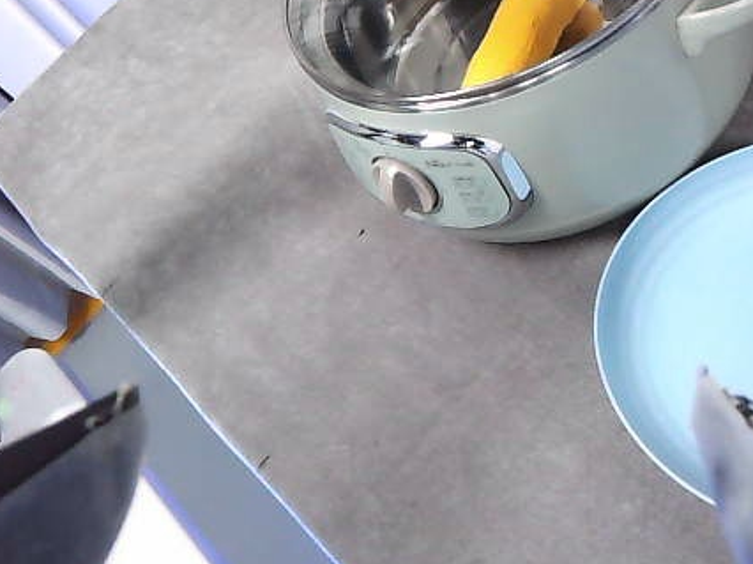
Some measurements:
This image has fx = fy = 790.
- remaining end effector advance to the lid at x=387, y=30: 15.3 in
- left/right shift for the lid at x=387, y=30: left: 0.9 in
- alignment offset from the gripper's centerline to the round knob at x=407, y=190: left: 0.4 in, then down: 1.8 in
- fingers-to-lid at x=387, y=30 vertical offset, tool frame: up: 0.9 in
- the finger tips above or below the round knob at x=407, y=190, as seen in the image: below
